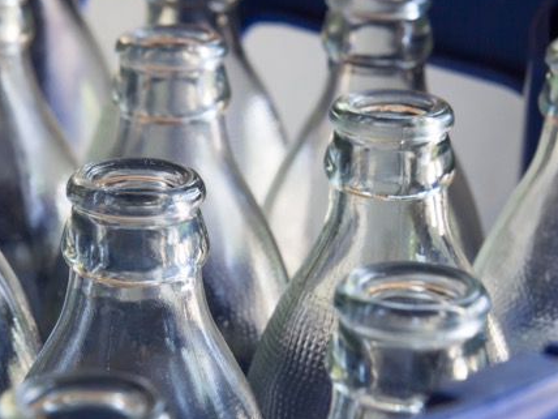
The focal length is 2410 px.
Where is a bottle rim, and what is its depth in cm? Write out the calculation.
Pixel: (136, 192)
Edges: (68, 189), (205, 193)
Apparent size = sqrt((205 - 68)**2 + (193 - 189)**2) = 137 px
Physical size ~ 2.6 cm
Depth = focal length * physical size / apparent size = 2410 * 2.6 / 137 = 45.7 cm
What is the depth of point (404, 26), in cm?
59.9
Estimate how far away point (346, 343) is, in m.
0.42
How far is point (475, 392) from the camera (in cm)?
39.1
